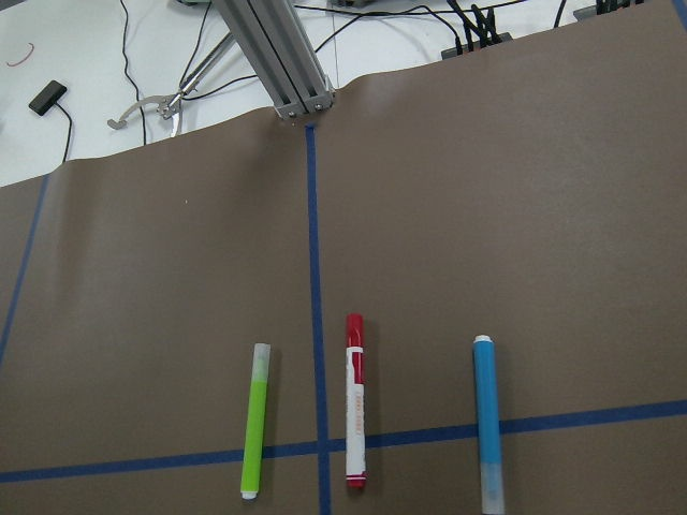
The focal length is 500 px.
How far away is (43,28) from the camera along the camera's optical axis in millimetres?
1116

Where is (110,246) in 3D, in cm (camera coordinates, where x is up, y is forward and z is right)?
(1.2, 60.5, -28.6)

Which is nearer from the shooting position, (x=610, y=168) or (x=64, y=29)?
(x=610, y=168)

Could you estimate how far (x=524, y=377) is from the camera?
401 mm

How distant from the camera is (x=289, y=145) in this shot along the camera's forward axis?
583mm

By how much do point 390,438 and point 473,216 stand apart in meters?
0.217

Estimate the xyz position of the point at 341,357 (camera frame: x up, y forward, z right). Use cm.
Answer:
(-9.4, 45.5, -0.2)

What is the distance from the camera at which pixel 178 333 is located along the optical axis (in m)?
0.522

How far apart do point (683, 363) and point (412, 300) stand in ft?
0.702

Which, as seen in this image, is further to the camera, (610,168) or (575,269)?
(610,168)

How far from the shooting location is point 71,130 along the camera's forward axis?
3.004 ft

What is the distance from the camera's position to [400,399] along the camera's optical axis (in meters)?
0.423

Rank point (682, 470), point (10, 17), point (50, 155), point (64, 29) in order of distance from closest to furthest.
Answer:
1. point (682, 470)
2. point (50, 155)
3. point (64, 29)
4. point (10, 17)

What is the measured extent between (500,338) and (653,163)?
0.211m

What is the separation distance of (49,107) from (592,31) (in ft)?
3.119

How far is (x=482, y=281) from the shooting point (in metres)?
0.444

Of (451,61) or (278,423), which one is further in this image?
(451,61)

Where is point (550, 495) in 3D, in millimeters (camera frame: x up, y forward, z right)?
(-176, 362, 151)

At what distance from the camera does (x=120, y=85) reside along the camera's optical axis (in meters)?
0.927

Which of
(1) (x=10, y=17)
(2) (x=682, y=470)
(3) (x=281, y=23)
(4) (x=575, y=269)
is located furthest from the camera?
(1) (x=10, y=17)

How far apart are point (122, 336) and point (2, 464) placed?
17.9cm

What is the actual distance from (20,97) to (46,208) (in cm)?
51.1

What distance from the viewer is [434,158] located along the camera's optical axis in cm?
51.5
